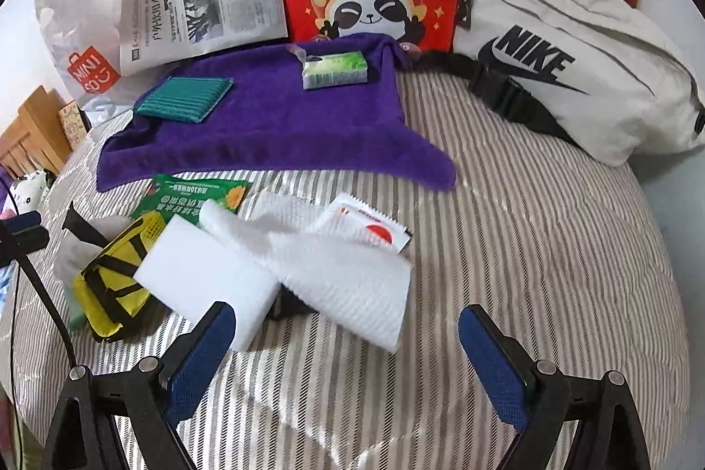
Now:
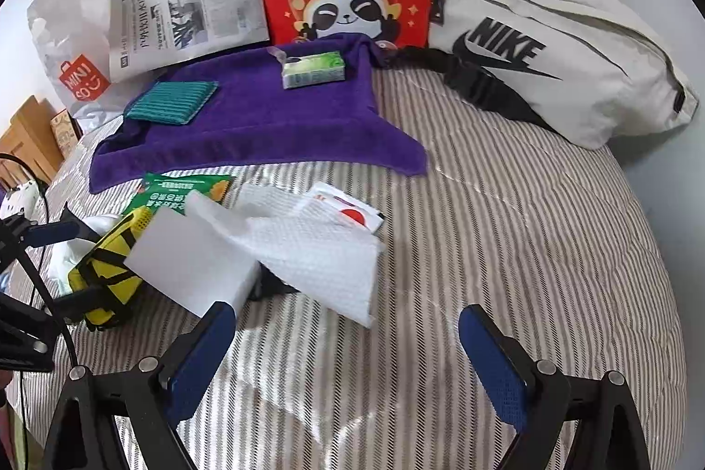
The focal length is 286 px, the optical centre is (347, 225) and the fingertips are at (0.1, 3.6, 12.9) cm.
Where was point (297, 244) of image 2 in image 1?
[321, 263]
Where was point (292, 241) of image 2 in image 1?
[315, 260]
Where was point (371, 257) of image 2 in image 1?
[399, 280]
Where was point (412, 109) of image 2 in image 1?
[438, 117]
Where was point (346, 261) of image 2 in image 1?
[373, 284]
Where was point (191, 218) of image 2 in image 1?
[206, 231]
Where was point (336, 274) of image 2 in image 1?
[362, 298]
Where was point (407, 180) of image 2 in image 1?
[435, 195]
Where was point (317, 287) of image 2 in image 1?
[343, 312]
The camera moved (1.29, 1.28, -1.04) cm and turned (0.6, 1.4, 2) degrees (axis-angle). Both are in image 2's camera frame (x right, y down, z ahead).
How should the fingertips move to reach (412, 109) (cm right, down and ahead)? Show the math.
Same point in image 1: (438, 117)
Lens distortion: too large to triangulate
Estimated depth ≈ 28.6 cm
Right of the camera ≈ 7.1 cm
Down from the camera ≈ -12.6 cm
From the fingertips = (right, down, depth) - fingertips = (7.1, -12.6, 28.6) - (0.1, 3.6, 12.9) = (7.0, -16.2, 15.7) cm
Would the fingertips close on that exact spot? no
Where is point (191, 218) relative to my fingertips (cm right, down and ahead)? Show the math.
Same point in image 1: (206, 231)
Lens distortion: too large to triangulate
Estimated depth ≈ 16.6 cm
Right of the camera ≈ -10.1 cm
Down from the camera ≈ -0.5 cm
From the fingertips = (right, down, depth) - fingertips = (-10.1, -0.5, 16.6) - (0.1, 3.6, 12.9) = (-10.2, -4.1, 3.7) cm
Would the fingertips close on that exact spot? no
